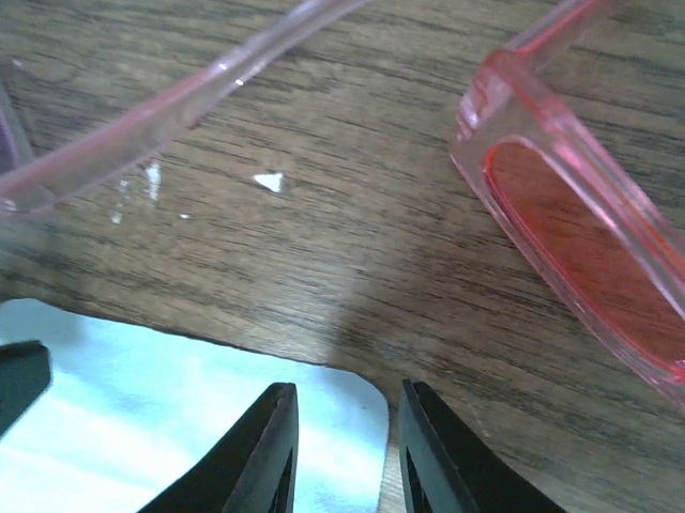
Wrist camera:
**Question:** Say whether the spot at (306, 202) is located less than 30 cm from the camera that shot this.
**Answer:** yes

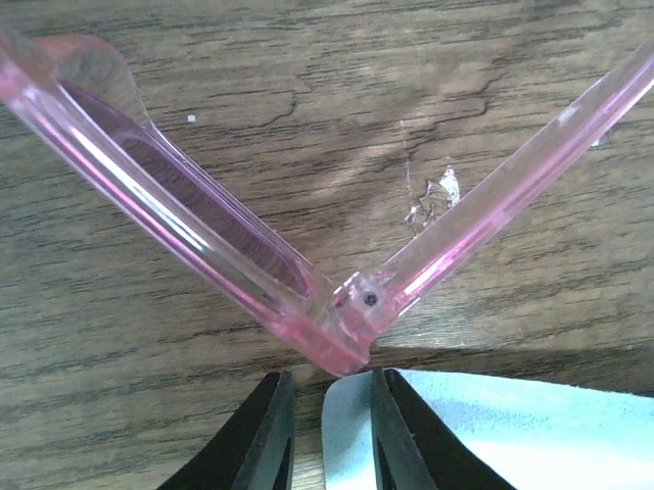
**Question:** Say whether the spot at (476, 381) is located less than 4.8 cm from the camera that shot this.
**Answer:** no

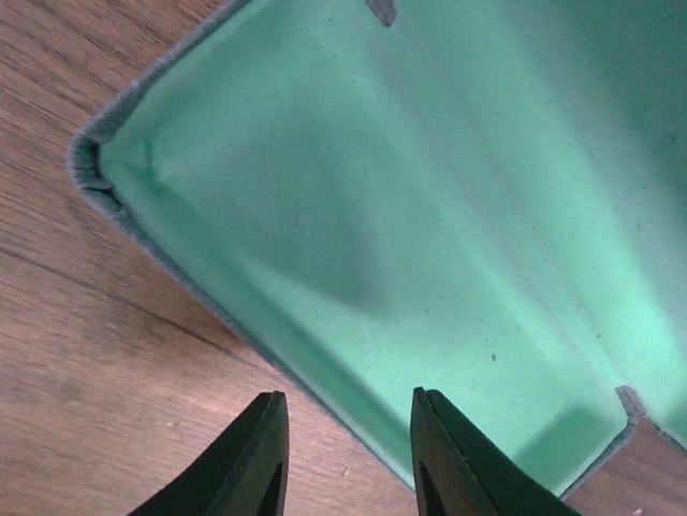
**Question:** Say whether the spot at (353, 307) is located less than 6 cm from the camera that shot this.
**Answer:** no

